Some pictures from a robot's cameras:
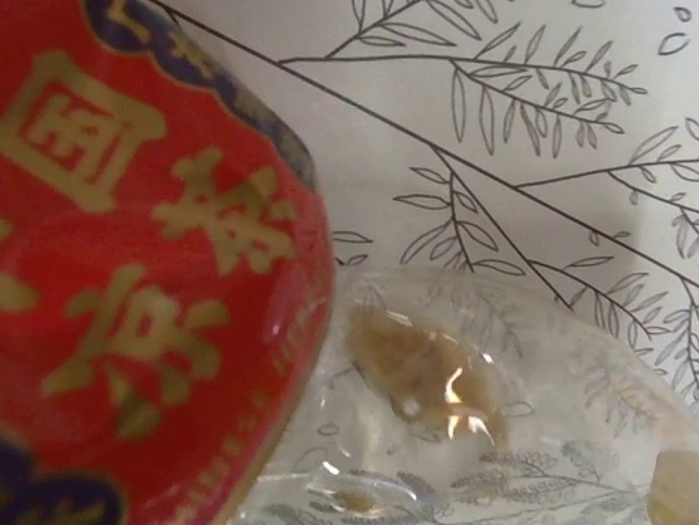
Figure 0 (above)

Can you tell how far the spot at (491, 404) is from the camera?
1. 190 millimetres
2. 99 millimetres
2

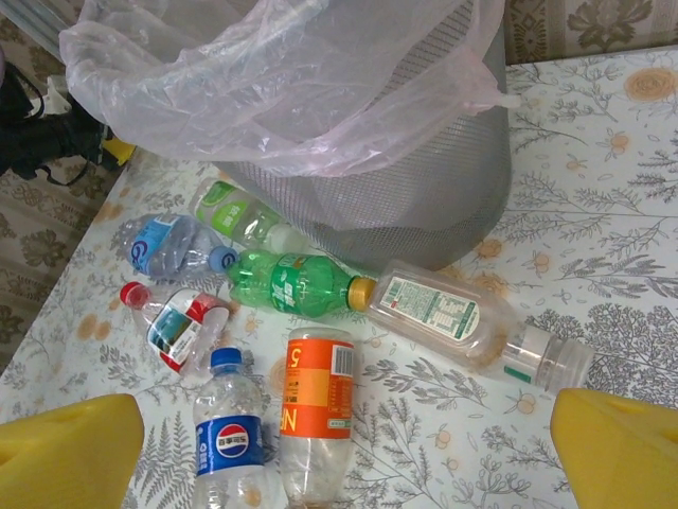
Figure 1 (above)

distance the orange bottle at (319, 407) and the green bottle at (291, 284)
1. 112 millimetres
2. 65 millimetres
1

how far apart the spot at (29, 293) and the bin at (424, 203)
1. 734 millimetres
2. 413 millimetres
1

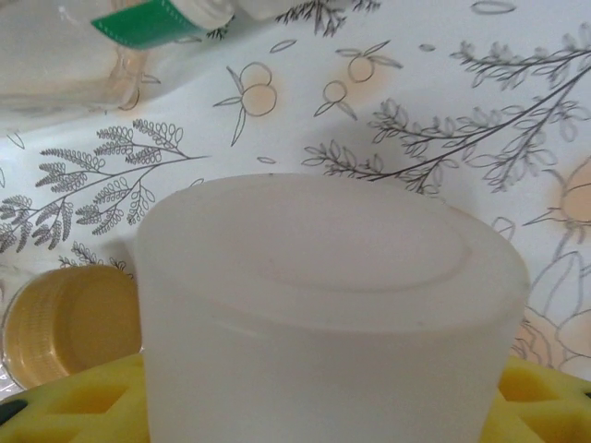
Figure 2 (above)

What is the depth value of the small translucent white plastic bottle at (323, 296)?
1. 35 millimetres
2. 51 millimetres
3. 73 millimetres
2

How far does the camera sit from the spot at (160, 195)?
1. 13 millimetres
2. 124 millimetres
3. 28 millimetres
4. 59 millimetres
2

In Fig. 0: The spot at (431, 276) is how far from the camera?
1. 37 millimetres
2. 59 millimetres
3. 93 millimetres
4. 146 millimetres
3

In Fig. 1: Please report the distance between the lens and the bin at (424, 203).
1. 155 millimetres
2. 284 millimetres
2

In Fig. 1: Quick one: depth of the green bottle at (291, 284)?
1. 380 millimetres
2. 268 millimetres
1

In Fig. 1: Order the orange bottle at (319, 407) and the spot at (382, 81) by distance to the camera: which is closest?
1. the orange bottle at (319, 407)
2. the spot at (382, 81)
2

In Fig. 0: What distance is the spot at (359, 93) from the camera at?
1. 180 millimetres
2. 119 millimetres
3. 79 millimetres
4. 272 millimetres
3

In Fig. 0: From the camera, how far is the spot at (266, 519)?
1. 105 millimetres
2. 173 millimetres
1

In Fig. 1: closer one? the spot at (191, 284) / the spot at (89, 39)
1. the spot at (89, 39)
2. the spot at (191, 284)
1

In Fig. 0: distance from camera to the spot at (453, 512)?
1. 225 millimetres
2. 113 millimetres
2

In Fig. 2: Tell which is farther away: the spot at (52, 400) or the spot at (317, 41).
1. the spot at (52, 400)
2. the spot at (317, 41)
2

